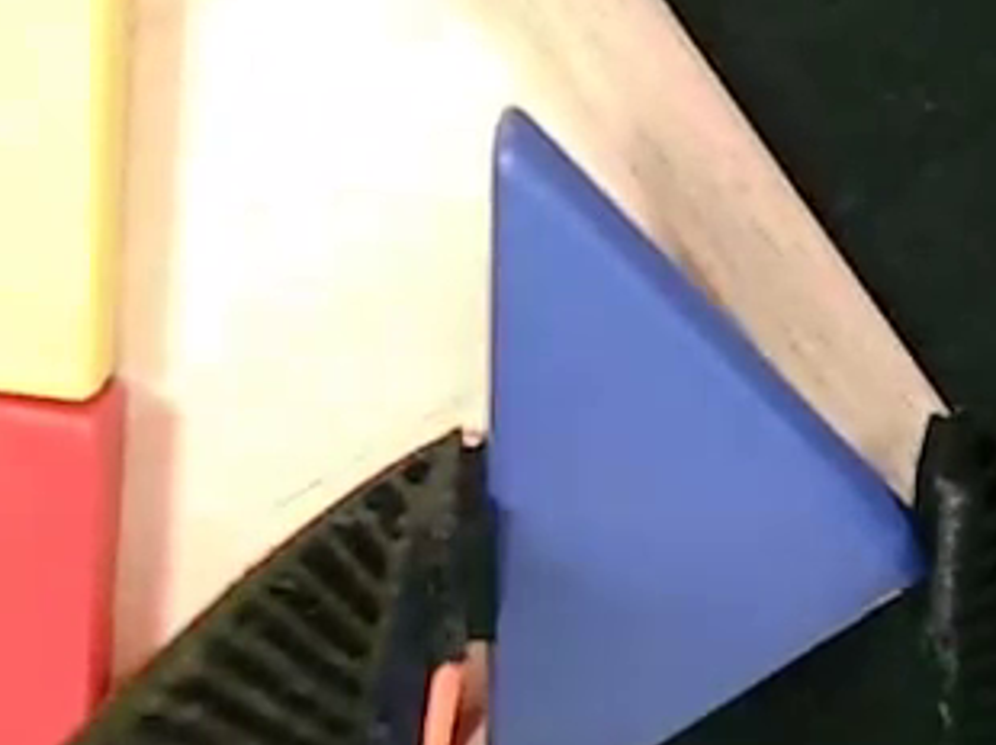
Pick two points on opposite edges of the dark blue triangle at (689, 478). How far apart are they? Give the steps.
Actual size: about 3.5 cm
Opposite edges: (486, 478), (881, 478)
Size in the image = 881 - 486 = 395 px
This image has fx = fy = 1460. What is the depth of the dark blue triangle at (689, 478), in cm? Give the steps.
Distance = focal length * actual size / size in the image = 1460 * 3.5 / 395 = 12.9 cm
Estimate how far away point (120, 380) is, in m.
0.14
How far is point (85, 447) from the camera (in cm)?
13.9
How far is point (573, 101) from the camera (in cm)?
13.2
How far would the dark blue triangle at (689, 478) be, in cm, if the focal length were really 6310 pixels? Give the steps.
Distance = focal length * actual size / size in the image = 6310 * 3.5 / 395 = 55.9 cm
